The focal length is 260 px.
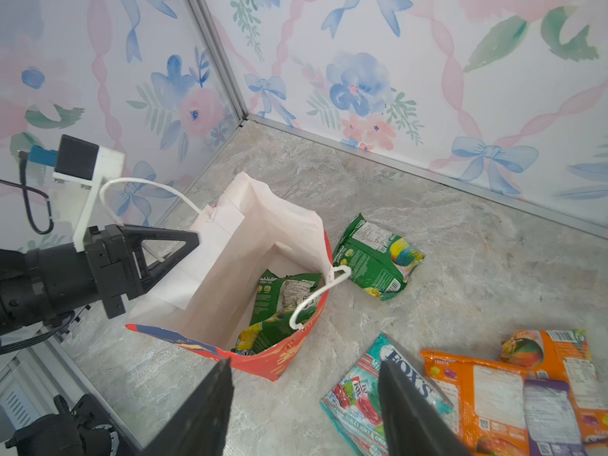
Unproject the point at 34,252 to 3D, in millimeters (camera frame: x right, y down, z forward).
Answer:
(-238, 20, 227)

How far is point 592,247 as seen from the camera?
1.535 ft

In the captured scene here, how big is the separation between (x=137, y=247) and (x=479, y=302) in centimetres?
53.5

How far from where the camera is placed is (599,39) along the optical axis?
0.33 metres

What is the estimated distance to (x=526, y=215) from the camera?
516 mm

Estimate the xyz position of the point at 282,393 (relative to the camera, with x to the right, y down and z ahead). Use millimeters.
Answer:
(-37, 270, 445)

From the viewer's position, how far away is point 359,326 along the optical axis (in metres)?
0.47

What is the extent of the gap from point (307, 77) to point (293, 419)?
666mm

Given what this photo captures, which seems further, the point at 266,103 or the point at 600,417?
the point at 266,103

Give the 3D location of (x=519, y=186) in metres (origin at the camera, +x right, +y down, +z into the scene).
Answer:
(0.452, -0.083, 0.533)

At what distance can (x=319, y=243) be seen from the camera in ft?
1.12

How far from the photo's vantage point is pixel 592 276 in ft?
1.47

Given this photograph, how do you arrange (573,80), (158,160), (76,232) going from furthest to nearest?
(158,160)
(573,80)
(76,232)

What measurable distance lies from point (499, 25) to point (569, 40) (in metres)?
0.09

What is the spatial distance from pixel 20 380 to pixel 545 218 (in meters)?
1.11

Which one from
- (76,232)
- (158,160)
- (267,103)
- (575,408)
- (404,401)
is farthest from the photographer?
(267,103)

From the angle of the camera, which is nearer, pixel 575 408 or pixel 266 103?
pixel 575 408

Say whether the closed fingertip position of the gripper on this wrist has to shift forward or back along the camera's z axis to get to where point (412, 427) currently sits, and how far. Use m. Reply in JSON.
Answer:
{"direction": "back", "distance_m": 0.028}

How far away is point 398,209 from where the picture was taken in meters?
0.57

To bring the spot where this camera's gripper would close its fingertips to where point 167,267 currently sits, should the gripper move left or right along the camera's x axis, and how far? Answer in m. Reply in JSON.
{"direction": "left", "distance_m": 0.150}

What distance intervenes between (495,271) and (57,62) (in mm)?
864

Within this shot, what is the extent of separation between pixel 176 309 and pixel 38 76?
46.4cm

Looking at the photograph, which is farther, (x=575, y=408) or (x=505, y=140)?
(x=505, y=140)

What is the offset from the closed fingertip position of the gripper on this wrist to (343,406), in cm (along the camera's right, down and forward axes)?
(6.5, 21.7, 31.5)

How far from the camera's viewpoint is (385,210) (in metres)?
0.57

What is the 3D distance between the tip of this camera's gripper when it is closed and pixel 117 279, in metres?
0.22

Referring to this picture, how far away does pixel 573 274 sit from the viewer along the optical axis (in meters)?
0.45
